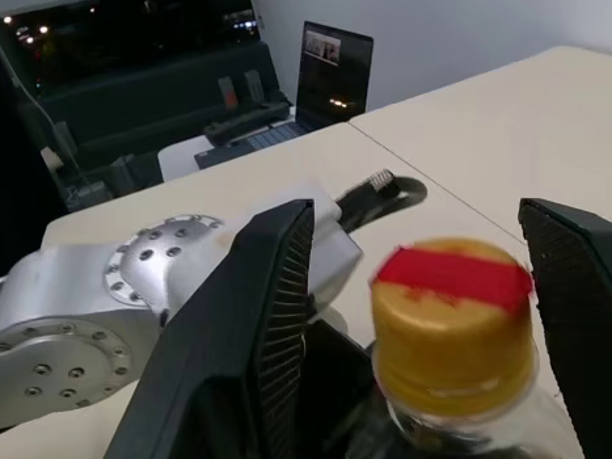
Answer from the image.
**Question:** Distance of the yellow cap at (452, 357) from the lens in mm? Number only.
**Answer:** 77

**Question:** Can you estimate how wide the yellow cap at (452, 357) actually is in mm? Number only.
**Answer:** 25

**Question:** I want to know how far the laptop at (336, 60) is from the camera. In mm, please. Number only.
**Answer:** 950

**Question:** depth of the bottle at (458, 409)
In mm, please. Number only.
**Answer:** 79

